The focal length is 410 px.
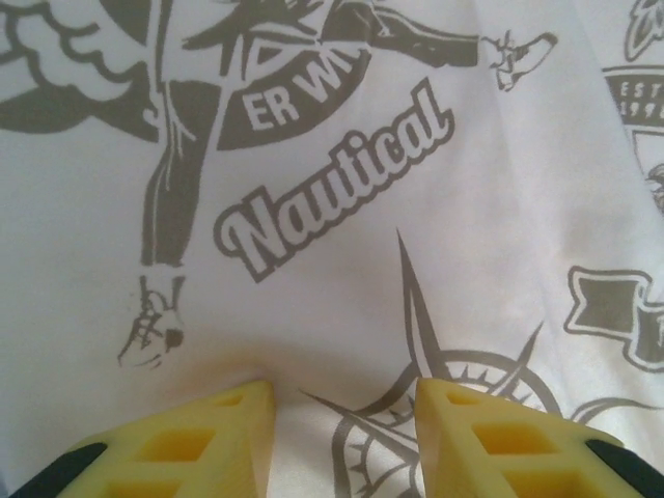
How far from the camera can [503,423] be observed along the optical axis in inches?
2.75

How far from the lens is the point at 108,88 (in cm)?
8.4

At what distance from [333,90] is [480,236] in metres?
0.054

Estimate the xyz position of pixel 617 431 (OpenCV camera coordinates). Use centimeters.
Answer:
(8.8, 5.7, 12.6)

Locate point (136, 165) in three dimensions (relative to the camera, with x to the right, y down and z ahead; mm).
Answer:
(-42, -18, 86)

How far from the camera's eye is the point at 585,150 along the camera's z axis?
118 millimetres

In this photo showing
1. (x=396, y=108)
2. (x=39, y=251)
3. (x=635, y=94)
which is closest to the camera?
(x=39, y=251)

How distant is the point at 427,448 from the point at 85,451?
6.1 centimetres

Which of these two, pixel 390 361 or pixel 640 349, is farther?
pixel 640 349

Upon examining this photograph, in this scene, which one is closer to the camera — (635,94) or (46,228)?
(46,228)

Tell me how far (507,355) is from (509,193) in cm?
4.5

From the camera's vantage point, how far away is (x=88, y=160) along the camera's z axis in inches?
3.27

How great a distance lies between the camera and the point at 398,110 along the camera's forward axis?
102 millimetres

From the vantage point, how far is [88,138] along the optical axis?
83 millimetres

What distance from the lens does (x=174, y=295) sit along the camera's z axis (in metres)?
0.089

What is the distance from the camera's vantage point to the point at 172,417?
7.2cm

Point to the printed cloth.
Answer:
[311, 135]

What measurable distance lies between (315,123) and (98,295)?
0.061 metres
